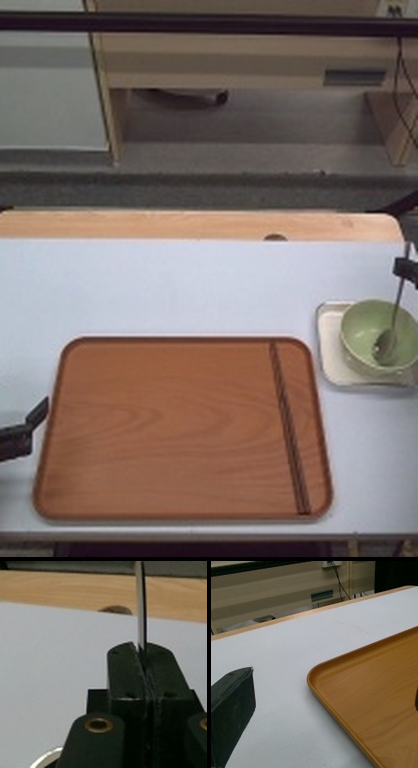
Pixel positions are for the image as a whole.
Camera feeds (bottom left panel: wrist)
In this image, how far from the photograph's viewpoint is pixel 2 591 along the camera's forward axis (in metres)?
0.486

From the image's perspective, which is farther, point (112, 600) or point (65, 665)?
point (112, 600)

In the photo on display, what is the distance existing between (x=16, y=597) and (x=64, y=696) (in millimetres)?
232

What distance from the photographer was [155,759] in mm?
83

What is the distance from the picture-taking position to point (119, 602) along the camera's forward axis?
393 millimetres

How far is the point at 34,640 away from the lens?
1.153 feet

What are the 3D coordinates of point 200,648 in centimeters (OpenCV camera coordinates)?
(8.2, -1.4, 28.3)

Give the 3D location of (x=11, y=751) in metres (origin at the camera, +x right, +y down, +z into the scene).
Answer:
(-0.071, 0.067, 0.262)

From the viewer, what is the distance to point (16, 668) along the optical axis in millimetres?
328

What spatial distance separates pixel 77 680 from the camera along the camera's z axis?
0.296 m

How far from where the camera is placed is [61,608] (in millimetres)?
379

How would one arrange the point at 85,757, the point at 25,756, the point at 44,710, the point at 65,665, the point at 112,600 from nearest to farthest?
the point at 85,757
the point at 25,756
the point at 44,710
the point at 65,665
the point at 112,600

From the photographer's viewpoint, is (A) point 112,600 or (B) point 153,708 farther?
(A) point 112,600

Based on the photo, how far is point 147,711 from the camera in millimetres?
82

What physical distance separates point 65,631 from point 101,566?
1.306 m

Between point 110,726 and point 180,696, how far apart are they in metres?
0.020

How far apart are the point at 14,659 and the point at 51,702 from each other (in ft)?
0.261
